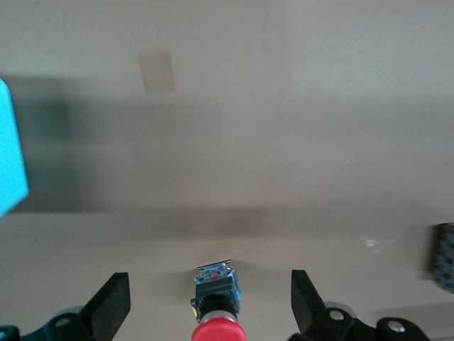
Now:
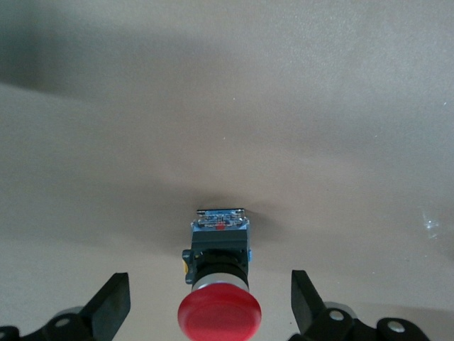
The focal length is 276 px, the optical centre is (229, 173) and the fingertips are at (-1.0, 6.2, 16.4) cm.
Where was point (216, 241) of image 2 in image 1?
[212, 288]
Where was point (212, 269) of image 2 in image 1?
[210, 309]
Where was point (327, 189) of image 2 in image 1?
[286, 234]
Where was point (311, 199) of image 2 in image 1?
[277, 243]
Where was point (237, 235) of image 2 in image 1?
[227, 281]
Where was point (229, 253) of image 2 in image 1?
[221, 295]
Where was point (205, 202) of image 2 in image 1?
[202, 260]
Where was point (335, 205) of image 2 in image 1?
[295, 244]
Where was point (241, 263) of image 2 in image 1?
[231, 302]
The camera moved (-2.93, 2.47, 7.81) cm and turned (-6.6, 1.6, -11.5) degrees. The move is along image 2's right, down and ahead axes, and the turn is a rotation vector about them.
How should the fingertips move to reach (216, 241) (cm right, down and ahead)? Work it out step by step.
Same point in image 1: (212, 288)
Lens distortion: small
Without the rotation = (212, 288) rotated by (6.6, -1.6, 11.5) degrees = (186, 247)
Shift in x = 186 - 216 = -30 px
Pixels from centre = 186 - 229 = -43 px
Depth = (focal length * move right - pixels from centre * move ahead) / shift = (276 * (-2.93) - (-43) * 7.81) / (-30) = (-808.68 - (-335.83)) / (-30) = -472.85 / (-30) = 15.8 cm
Right of the camera = (x - centre x) * depth / focal length = (216 - 229) * 15.8 / 276 = -0.7 cm
Down from the camera = (y - centre y) * depth / focal length = (241 - 173) * 15.8 / 276 = 3.9 cm
Offset = (right, down, depth) - fingertips = (-0.7, 3.9, 15.8) - (-1.0, 6.2, 16.4) = (0.3, -2.3, -0.6) cm
Is that point where the fingertips would close? no
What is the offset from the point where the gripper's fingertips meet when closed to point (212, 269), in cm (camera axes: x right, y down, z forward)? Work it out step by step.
Same point in image 1: (210, 309)
Lens distortion: small
Without the rotation = (210, 309) rotated by (6.6, -1.6, 11.5) degrees = (181, 265)
Shift in x = 181 - 212 = -31 px
Pixels from centre = 181 - 229 = -48 px
Depth = (focal length * move right - pixels from centre * move ahead) / shift = (276 * (-2.93) - (-48) * 7.81) / (-31) = (-808.68 - (-374.88)) / (-31) = -433.8 / (-31) = 14.0 cm
Right of the camera = (x - centre x) * depth / focal length = (212 - 229) * 14.0 / 276 = -0.9 cm
Down from the camera = (y - centre y) * depth / focal length = (269 - 173) * 14.0 / 276 = 4.9 cm
Offset = (right, down, depth) - fingertips = (-0.9, 4.9, 14.0) - (-1.0, 6.2, 16.4) = (0.1, -1.3, -2.4) cm
Is that point where the fingertips would close? maybe
